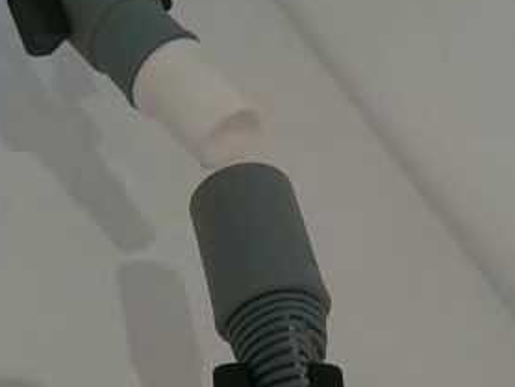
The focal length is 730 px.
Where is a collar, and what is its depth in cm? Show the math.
Position in the image: (249, 236)
Endpoints: (202, 259), (308, 234)
Size in the image = √((308 - 202)² + (259 - 234)²) = 109 px
True size ≈ 2.8 cm
Depth = focal length × true size / size in the image = 730 × 2.8 / 109 = 18.8 cm
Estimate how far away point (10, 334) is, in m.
0.275
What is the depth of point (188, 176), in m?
0.383
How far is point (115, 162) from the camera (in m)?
0.360
